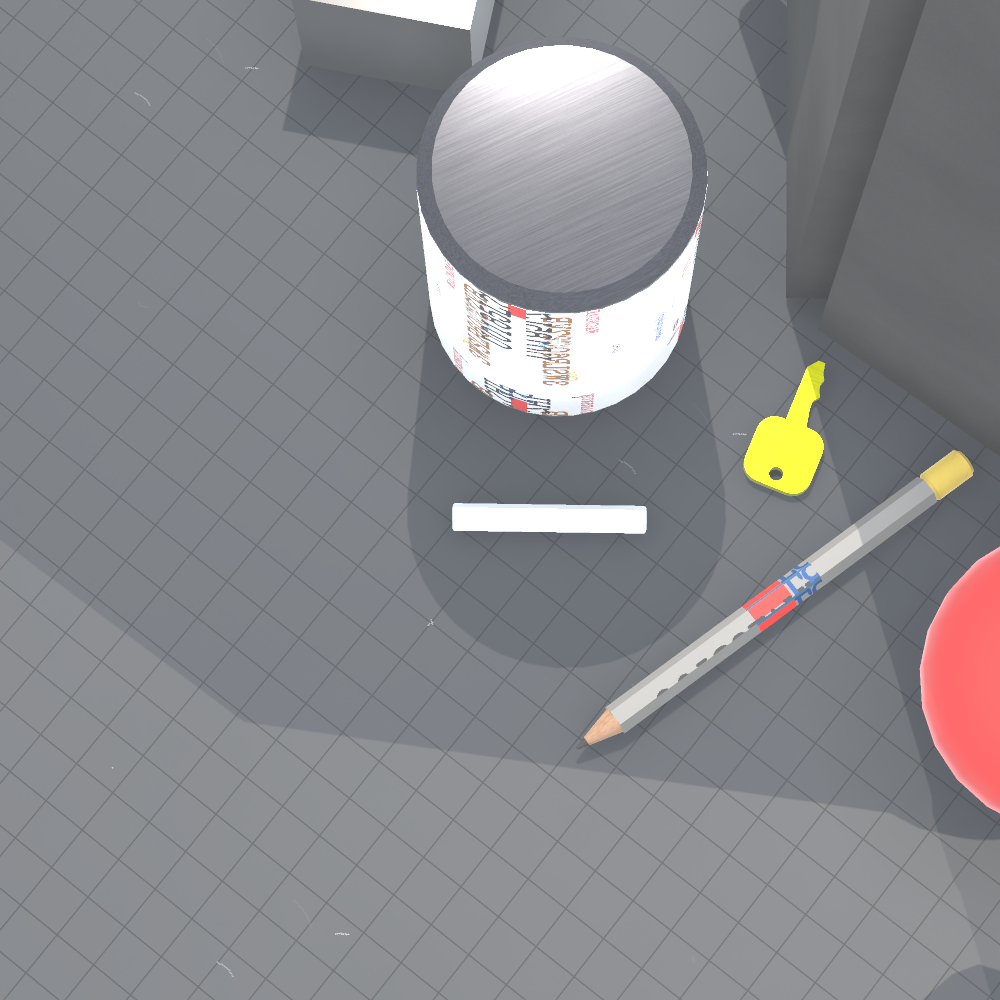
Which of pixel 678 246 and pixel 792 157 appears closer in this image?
pixel 678 246

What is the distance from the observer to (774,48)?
33.94 inches

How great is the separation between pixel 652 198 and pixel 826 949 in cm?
21.6

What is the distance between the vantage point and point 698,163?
74.0 cm

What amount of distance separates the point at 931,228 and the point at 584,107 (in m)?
0.094

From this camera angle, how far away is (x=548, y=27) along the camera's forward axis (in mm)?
865

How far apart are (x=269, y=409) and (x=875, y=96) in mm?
228

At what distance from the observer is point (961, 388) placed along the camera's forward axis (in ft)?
2.639

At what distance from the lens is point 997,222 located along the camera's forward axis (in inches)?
27.00

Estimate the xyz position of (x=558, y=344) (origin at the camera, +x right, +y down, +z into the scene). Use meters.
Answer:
(0.015, -0.040, 0.762)

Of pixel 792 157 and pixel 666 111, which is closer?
pixel 666 111

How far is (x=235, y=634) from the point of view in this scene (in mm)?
824

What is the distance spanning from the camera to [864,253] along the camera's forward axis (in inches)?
30.03

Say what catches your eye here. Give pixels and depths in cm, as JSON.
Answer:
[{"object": "can", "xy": [560, 223], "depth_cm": 73.5}]

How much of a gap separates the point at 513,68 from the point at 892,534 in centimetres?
17.9

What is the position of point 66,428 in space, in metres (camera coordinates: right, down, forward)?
(-0.124, -0.021, 0.838)

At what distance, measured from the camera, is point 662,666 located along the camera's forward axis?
81.5 centimetres

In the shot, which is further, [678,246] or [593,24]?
[593,24]
